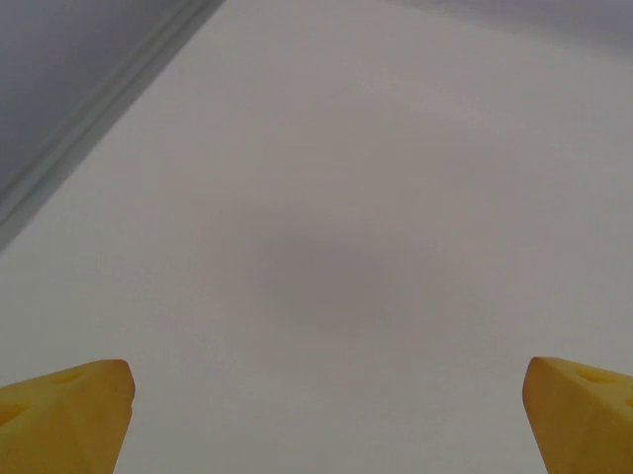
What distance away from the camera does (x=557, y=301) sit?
0.243 m

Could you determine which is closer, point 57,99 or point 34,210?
point 34,210

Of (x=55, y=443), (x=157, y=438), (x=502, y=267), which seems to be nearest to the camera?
(x=55, y=443)

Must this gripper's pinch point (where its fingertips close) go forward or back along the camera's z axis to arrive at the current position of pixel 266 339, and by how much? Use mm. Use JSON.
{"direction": "forward", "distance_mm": 135}

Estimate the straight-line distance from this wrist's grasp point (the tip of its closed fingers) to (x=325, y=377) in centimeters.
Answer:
13.3

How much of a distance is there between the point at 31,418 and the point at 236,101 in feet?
0.958

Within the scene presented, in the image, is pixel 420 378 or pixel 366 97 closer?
pixel 420 378

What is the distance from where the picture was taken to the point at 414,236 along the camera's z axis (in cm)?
26.3

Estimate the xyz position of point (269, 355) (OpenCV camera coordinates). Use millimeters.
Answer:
(-25, 68, 224)

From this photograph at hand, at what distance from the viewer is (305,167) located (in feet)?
0.947

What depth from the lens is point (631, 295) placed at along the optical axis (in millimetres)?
246

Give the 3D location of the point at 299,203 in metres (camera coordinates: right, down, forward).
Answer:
(-0.010, -0.023, 0.273)

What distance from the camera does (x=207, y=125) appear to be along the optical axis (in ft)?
1.003

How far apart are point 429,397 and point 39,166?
1.026 feet

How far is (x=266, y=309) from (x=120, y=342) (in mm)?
87

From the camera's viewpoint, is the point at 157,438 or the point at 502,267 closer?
the point at 157,438

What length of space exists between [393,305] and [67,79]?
0.319 meters

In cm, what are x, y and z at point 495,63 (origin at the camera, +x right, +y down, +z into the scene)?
(16.5, -15.8, 34.9)

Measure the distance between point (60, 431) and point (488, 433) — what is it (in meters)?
0.208

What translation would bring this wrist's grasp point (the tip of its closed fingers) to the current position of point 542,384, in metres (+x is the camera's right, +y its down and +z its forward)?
(0.049, -0.002, -0.008)

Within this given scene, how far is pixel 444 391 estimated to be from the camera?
21.7 centimetres

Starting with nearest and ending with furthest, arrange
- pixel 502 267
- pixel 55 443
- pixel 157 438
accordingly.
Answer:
pixel 55 443 < pixel 157 438 < pixel 502 267

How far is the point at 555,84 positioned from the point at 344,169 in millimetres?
213

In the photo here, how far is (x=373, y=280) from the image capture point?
247 millimetres

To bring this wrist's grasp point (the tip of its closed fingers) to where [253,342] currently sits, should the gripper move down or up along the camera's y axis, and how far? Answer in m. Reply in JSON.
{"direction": "down", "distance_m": 0.027}

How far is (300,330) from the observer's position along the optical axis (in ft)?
0.758

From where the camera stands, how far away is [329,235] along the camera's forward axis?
0.860ft
